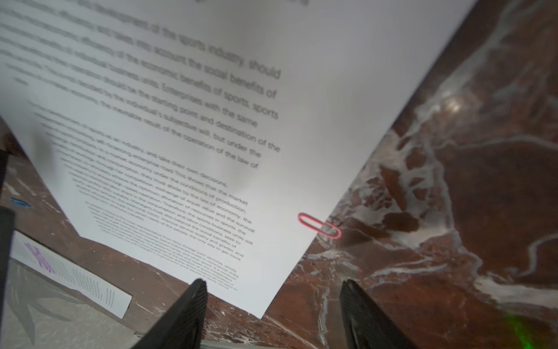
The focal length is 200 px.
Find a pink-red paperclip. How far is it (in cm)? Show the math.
Location: (309, 217)
Edge pixels: (298, 215), (341, 235)
Span in pixels = sqrt((341 - 298)^2 + (235 - 215)^2) = 47 px
True span ≈ 2.4 cm
Depth = focal length * true span / span in pixels = 200 * 2.4 / 47 = 10.2 cm
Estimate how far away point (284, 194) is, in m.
0.096
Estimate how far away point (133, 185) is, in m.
0.131
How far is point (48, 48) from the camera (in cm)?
8.6
